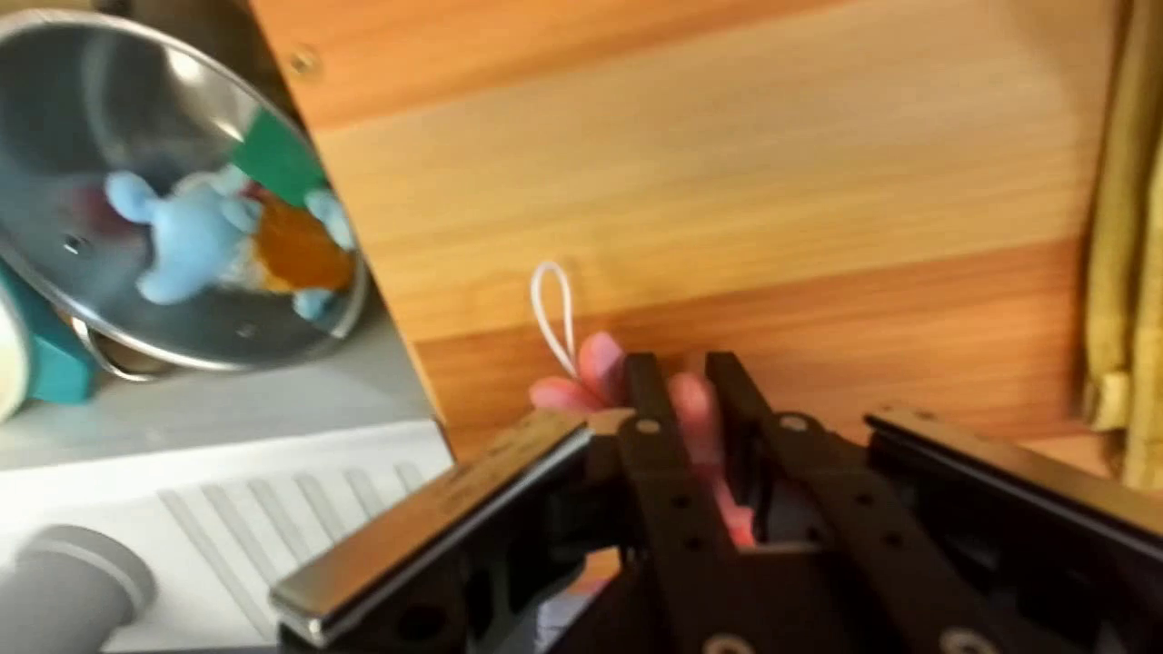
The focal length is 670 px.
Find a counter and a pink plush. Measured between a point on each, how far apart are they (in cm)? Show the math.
Counter: at (727, 173), depth ~ 15.3 cm
Pink plush: at (694, 413), depth ~ 15.1 cm
Difference in the image plane ~ 5.6 cm
Depth difference = 15.3 - 15.1 = 0.2 cm
Total distance = sqrt(difference in the image plane**2 + depth difference**2) = sqrt(5.6**2 + 0.2**2) = 5.6 cm
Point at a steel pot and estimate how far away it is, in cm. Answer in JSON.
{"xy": [51, 118], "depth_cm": 22.7}
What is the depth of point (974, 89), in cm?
13.7
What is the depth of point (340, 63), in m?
0.15
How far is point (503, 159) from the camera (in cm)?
15.8
